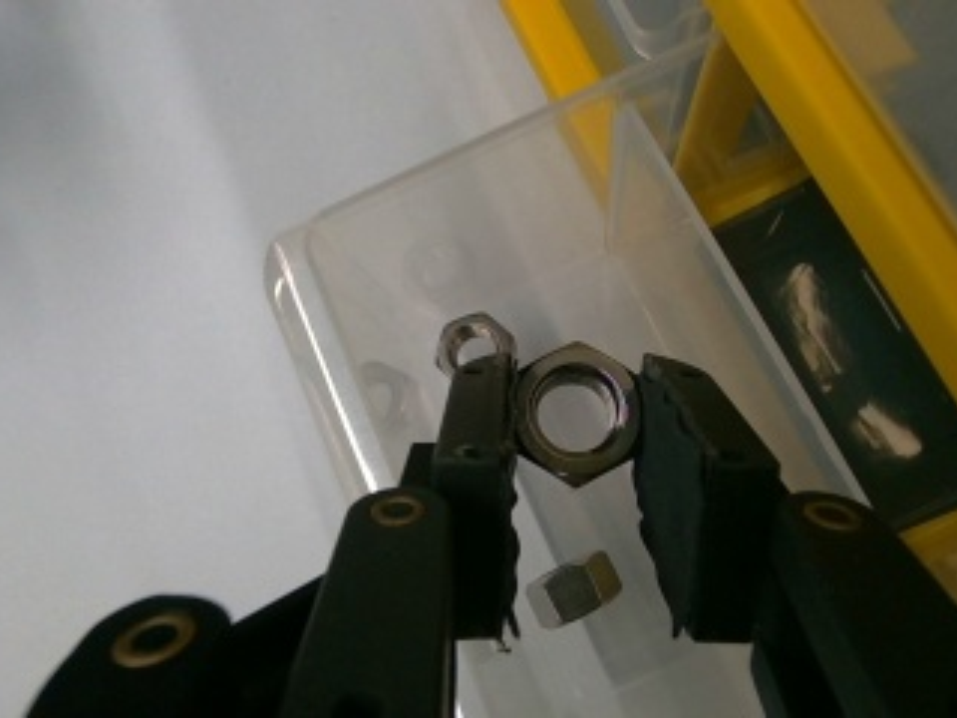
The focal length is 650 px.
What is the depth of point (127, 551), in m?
0.217
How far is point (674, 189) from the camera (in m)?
0.122
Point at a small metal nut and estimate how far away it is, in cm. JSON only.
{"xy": [578, 587], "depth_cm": 15.9}
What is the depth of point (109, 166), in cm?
25.5
